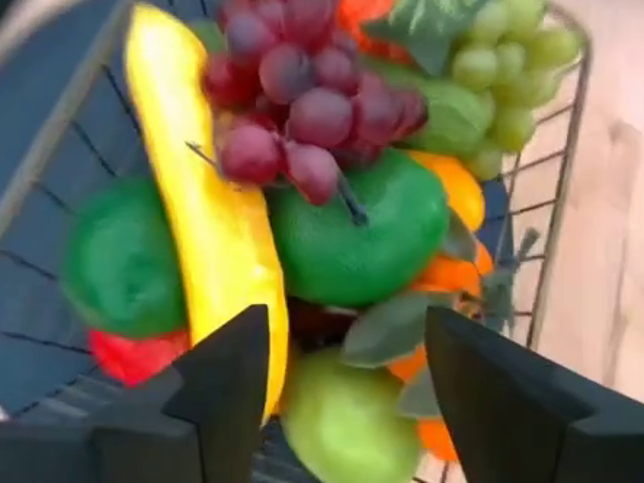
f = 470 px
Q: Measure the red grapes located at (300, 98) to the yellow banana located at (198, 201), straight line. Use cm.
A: 5.0
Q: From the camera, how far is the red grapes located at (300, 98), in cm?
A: 14.3
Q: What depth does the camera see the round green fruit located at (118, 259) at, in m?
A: 0.170
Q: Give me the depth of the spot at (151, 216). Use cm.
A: 17.6
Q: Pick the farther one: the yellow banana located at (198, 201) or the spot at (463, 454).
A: yellow banana located at (198, 201)
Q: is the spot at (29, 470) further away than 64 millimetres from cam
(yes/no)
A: No
